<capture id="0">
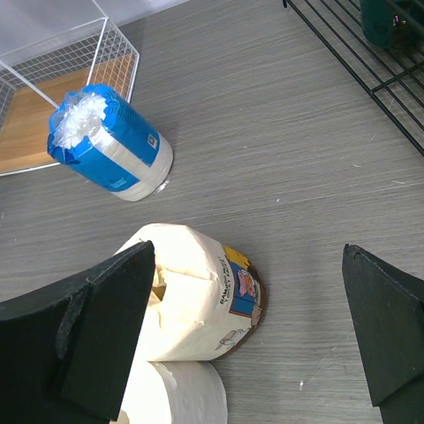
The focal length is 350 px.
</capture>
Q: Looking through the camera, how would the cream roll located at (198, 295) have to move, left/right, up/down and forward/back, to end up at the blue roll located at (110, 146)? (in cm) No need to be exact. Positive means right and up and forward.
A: [-12, 14, 12]
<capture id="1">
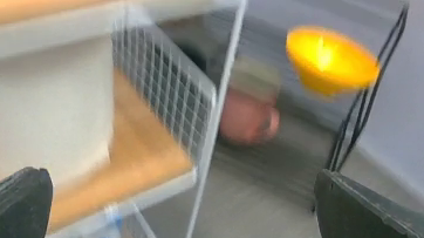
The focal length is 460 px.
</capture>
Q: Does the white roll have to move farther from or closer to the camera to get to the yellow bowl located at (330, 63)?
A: farther
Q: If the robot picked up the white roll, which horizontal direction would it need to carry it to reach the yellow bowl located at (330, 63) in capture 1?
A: right
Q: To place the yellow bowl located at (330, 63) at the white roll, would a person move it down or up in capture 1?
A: down
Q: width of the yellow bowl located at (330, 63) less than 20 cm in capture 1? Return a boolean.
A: True
